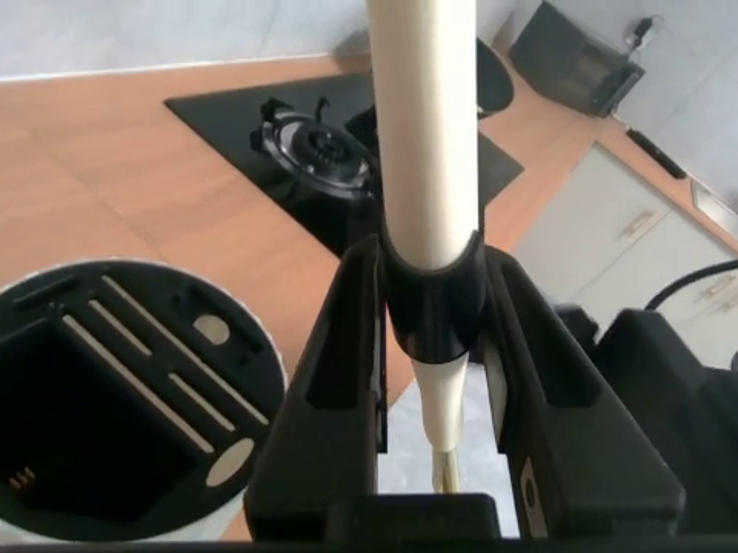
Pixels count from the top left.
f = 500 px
Question: how far is the gas hob located at 312,146 from point 688,182 in real life
(Unit: metres)
Answer: 1.93

Question: Could you tell me how far apart point 551,89 and point 728,62 really are in metres?
Answer: 0.79

Question: How far does the camera sit from the gas hob located at 312,146 in metres?
Answer: 0.72

Question: Give me the range from the camera to point 240,360. (Unit: metres)
Answer: 0.26

